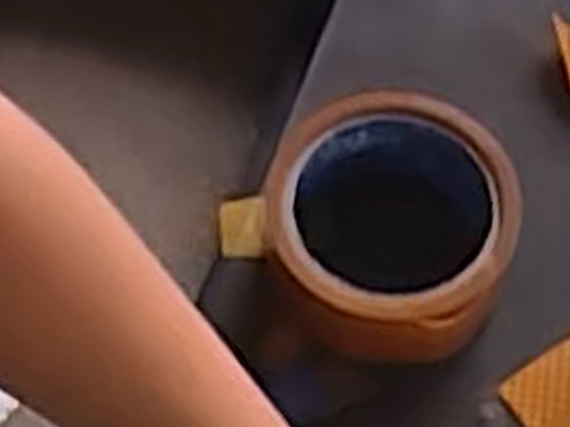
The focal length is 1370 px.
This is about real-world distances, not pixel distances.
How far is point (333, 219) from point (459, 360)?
10.1 centimetres

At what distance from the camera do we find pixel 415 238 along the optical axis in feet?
1.929

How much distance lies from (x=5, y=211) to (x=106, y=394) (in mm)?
59

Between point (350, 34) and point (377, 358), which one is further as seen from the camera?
point (350, 34)

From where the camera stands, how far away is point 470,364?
0.525m

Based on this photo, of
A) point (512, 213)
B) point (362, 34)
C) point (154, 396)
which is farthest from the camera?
point (362, 34)

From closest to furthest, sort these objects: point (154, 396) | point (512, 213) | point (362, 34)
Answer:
point (154, 396)
point (512, 213)
point (362, 34)

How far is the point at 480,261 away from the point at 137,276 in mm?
169

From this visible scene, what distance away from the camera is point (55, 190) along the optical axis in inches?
14.25

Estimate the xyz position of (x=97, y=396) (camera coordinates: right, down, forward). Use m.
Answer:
(-0.052, 0.051, 0.380)

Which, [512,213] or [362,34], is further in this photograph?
[362,34]

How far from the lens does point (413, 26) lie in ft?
1.989

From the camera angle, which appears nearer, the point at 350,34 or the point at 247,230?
the point at 247,230

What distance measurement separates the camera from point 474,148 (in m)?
0.523

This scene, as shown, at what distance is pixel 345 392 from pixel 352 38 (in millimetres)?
167

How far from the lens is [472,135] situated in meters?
0.524

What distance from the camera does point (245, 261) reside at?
54.9cm

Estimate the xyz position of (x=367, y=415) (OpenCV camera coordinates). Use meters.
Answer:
(0.031, 0.075, 0.518)

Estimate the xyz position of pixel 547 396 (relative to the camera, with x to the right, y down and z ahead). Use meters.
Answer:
(0.099, 0.069, 0.523)

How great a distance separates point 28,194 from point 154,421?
0.073 metres

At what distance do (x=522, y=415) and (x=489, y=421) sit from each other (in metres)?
0.013

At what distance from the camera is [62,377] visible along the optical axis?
37.8 cm

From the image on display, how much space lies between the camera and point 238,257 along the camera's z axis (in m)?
0.550
